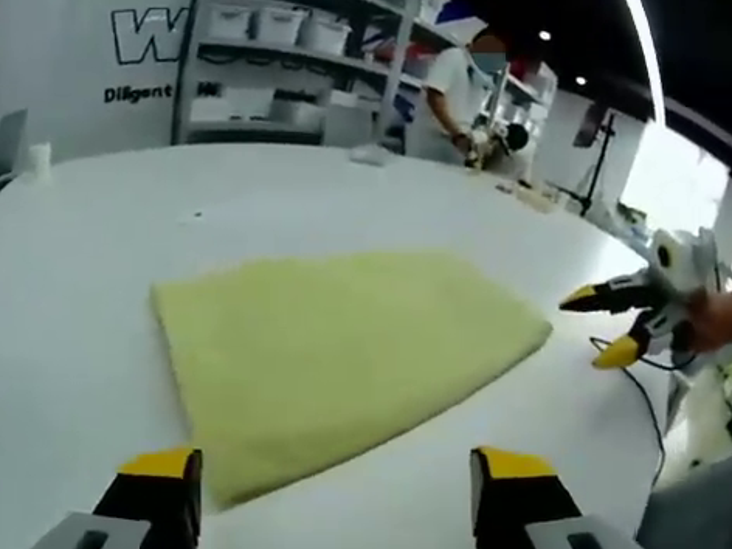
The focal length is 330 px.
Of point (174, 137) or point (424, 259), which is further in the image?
point (174, 137)

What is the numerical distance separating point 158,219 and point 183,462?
398 mm

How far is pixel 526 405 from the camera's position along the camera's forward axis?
0.801 ft

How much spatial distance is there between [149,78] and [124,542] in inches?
105.83

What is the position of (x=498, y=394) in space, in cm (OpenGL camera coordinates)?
(11.4, -9.9, -24.9)

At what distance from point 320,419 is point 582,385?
11.03 inches

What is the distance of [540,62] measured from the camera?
12.461ft

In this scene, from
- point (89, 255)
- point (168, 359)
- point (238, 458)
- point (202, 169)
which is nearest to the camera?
point (238, 458)

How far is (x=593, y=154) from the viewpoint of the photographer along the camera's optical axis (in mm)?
3934

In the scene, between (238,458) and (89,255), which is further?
(89,255)

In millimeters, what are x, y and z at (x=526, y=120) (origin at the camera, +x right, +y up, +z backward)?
(2285, 2222, -3918)

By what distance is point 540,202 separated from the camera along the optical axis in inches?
51.39

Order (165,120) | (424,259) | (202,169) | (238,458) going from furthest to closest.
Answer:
(165,120), (202,169), (424,259), (238,458)

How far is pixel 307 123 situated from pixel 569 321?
2223mm

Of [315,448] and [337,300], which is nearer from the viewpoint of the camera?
[315,448]

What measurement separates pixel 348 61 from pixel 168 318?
7.570 ft

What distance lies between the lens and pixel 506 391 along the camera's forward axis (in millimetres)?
254

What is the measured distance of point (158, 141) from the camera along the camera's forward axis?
198.5 centimetres

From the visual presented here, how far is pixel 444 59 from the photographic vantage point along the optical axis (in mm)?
1357

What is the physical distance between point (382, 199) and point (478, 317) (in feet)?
1.243

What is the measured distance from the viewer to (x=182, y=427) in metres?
0.159

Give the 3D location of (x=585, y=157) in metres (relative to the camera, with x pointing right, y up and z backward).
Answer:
(3.381, 1.871, -4.027)

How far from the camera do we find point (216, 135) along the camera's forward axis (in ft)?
7.076
